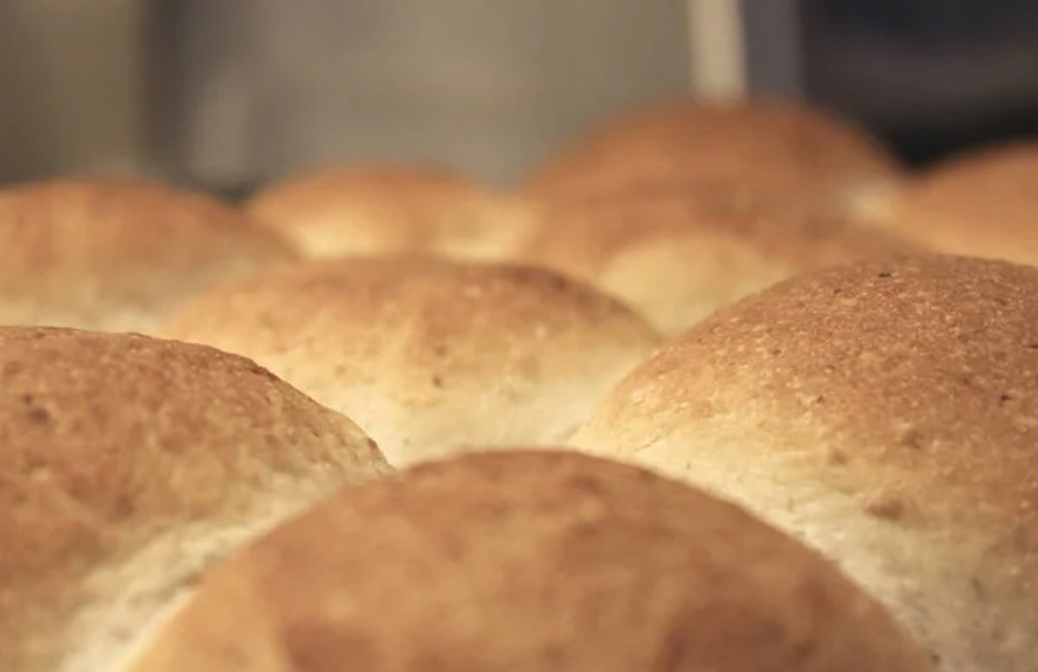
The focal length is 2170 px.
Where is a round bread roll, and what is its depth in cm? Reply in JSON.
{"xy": [429, 345], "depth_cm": 40.6}
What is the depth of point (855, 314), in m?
0.37
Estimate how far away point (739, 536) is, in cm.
31.3
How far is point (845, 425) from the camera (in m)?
0.34
